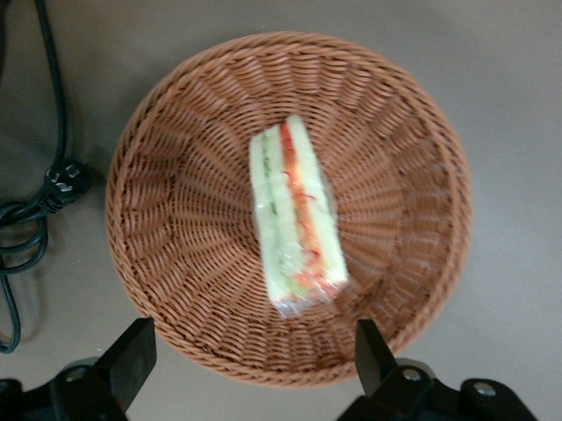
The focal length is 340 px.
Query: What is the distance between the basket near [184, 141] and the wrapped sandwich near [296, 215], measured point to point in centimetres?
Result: 13.7 centimetres
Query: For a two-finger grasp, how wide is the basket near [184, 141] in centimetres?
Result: 29.0 centimetres
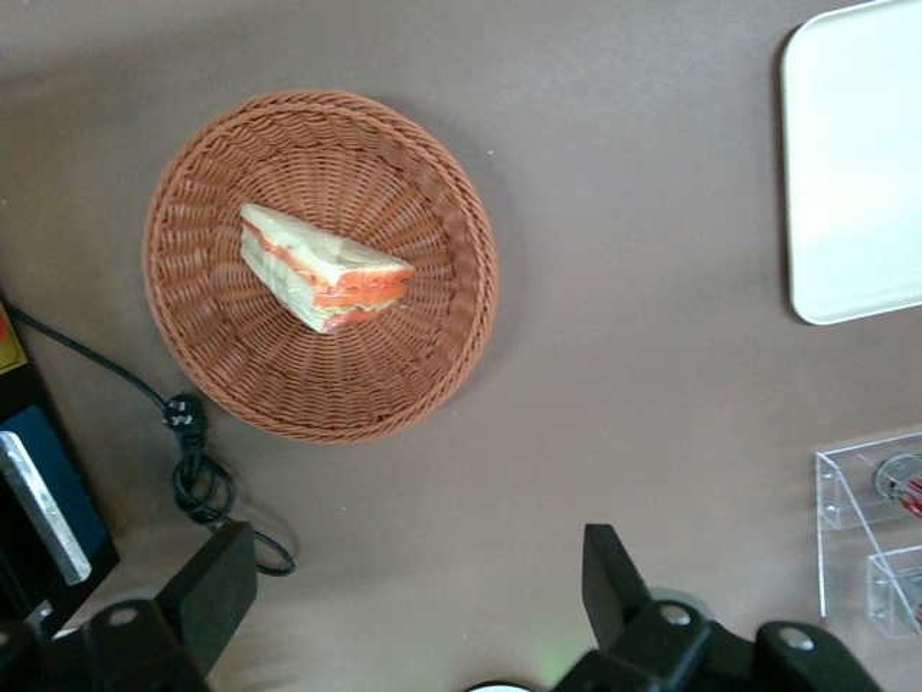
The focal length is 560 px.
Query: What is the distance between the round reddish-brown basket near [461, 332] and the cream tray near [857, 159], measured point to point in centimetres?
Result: 38.2 centimetres
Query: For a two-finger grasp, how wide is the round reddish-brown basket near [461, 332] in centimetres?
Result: 29.2 centimetres
